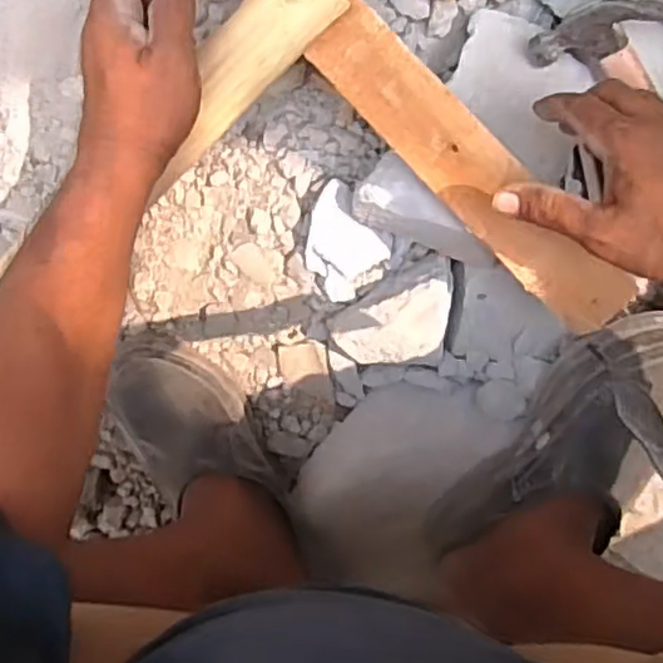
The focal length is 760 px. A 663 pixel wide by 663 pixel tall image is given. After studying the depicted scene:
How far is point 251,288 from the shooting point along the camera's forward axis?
26.46 inches

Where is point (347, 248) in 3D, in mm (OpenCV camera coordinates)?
(14, -73, 644)

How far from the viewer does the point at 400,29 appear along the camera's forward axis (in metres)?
0.61

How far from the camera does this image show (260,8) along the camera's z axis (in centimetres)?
47.7

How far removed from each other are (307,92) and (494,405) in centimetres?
30.5

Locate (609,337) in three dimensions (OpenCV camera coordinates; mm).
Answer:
(215, 1, 601)

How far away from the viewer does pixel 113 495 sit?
783mm

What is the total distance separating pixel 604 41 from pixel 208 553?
472mm

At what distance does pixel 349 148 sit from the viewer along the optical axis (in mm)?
637

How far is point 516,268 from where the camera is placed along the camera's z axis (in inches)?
20.82

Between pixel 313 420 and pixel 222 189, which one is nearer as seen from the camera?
pixel 222 189

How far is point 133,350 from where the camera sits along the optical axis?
0.68m

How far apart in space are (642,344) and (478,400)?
13.9 centimetres

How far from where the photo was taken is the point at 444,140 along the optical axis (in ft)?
1.68

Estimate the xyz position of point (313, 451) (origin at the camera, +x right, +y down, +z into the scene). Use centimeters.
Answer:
(-1.6, 10.5, 73.3)

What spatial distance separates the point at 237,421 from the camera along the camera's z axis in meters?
0.68

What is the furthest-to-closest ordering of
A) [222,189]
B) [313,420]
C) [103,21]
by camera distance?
1. [313,420]
2. [222,189]
3. [103,21]

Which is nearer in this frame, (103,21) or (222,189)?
(103,21)

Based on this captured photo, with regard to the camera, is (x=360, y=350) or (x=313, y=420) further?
(x=313, y=420)

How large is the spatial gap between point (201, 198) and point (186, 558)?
28.3cm

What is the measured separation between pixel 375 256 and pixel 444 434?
6.25 inches

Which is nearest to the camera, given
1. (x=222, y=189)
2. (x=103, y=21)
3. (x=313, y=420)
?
(x=103, y=21)

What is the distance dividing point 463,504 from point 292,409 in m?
0.17
